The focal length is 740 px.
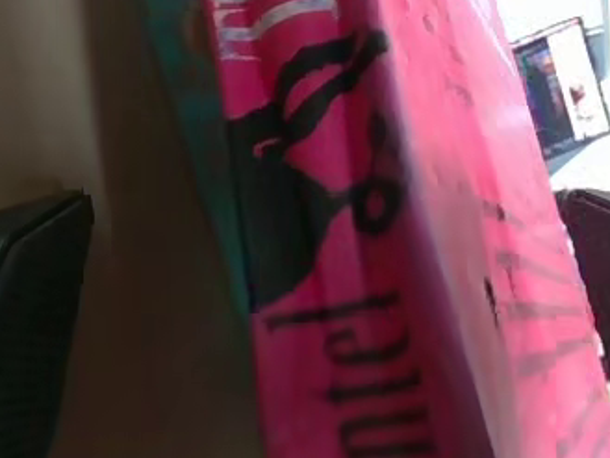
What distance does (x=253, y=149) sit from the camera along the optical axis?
71mm

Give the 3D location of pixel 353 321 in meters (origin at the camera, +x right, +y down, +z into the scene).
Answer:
(0.004, 0.008, 0.066)

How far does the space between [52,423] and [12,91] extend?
1.71 inches

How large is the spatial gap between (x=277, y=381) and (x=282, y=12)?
36 mm

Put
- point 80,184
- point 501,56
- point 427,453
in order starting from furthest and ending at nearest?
point 501,56 → point 80,184 → point 427,453

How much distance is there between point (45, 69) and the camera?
0.326 feet

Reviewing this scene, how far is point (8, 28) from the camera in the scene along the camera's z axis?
9.4 centimetres

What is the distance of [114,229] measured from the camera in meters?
0.105

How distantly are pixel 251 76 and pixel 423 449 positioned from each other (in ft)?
0.125

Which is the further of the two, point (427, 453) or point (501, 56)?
point (501, 56)

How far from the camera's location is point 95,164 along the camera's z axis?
104 millimetres

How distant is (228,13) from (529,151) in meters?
0.096

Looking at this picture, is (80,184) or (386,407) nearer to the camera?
(386,407)

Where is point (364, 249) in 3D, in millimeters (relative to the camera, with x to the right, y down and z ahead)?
(5, 2, 67)

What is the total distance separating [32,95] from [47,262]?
2.9 cm

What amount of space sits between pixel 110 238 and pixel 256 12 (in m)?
0.045

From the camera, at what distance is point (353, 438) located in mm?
66

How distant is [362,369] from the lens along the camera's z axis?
66mm

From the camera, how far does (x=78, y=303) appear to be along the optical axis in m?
0.088

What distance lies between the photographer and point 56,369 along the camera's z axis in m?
0.080

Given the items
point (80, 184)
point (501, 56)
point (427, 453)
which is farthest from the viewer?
point (501, 56)

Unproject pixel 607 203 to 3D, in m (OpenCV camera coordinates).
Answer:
(0.039, -0.003, 0.095)
